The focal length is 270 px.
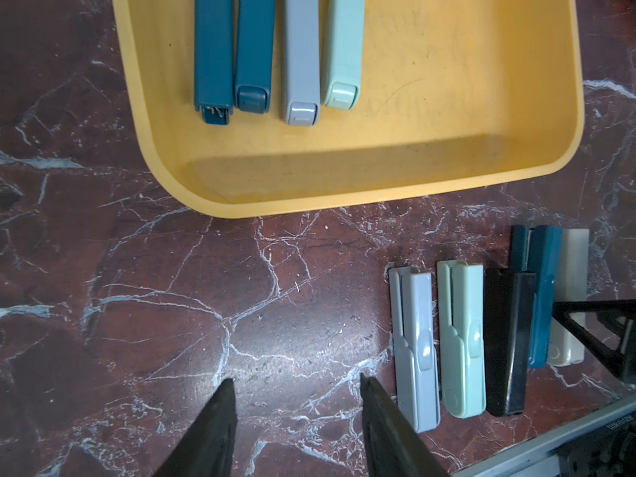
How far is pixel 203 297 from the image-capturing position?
0.218 meters

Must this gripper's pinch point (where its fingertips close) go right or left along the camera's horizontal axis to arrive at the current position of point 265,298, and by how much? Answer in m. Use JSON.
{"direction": "left", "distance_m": 0.040}

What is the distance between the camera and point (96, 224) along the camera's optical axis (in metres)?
0.194

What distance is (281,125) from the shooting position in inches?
9.20

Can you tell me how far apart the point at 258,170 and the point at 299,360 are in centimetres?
16.4

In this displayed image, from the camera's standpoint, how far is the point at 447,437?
0.969ft

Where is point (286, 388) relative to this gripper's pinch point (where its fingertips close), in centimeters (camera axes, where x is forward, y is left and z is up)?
(14.5, 2.2, -7.7)

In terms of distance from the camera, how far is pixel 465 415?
266mm

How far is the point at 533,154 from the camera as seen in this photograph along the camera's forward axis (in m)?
0.269

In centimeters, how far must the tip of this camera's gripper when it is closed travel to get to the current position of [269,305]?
14.5

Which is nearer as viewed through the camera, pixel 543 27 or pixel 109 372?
pixel 109 372

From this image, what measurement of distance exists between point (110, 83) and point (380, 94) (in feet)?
0.762

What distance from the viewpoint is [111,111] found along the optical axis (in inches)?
7.72

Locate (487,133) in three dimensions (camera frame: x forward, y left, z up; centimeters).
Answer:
(30.6, -18.4, 10.7)

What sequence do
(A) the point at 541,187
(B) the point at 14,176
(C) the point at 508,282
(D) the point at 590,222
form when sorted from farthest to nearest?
(D) the point at 590,222
(A) the point at 541,187
(C) the point at 508,282
(B) the point at 14,176

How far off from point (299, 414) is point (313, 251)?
140mm

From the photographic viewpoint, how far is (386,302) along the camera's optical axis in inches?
10.72

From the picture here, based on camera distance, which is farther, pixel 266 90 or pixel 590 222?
pixel 590 222

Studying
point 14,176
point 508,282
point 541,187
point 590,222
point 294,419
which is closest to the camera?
point 14,176

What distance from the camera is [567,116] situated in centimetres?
25.2

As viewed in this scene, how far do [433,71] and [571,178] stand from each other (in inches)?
8.83

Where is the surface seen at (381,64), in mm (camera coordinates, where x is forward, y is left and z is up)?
(262, -59, 157)

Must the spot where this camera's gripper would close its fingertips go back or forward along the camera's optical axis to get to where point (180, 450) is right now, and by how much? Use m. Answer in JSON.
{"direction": "back", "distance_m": 0.034}

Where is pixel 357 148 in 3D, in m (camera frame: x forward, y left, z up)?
(0.257, -0.036, 0.079)

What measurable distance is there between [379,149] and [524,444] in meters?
0.357

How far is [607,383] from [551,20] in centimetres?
40.9

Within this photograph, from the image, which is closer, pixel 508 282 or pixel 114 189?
pixel 114 189
